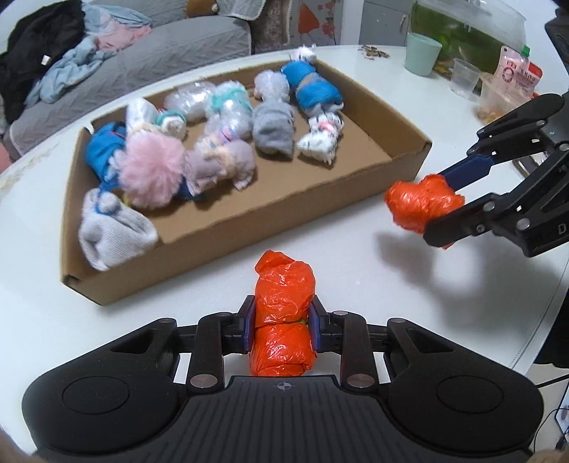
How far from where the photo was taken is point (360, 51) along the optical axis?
0.458 m

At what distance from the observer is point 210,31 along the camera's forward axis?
0.806m

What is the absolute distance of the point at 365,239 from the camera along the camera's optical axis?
0.201m

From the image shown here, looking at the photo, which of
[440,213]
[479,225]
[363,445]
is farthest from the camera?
[440,213]

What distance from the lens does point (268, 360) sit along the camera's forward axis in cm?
11.2

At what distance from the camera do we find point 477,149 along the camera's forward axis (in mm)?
144

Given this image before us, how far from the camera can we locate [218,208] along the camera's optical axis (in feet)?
0.695

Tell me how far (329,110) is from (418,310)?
0.701 ft

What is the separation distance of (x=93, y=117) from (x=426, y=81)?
0.608m

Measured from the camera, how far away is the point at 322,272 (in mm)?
186

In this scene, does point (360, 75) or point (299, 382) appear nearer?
point (299, 382)

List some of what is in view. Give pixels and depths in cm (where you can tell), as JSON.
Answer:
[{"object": "cardboard tray", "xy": [228, 232], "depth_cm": 17.1}, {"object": "mint cup", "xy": [423, 53], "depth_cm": 36.5}, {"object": "grey sofa", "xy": [142, 50], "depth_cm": 74.7}, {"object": "clear cup", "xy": [464, 77]}]

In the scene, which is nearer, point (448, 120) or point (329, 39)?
point (448, 120)

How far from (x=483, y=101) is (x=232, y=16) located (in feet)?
3.692

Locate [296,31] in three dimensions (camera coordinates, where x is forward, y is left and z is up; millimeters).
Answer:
(1121, -59, 1148)

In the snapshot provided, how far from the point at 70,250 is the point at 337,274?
0.199 m

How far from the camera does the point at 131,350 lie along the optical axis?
0.074 meters

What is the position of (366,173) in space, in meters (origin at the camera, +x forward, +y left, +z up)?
(0.188, -0.059, 0.051)
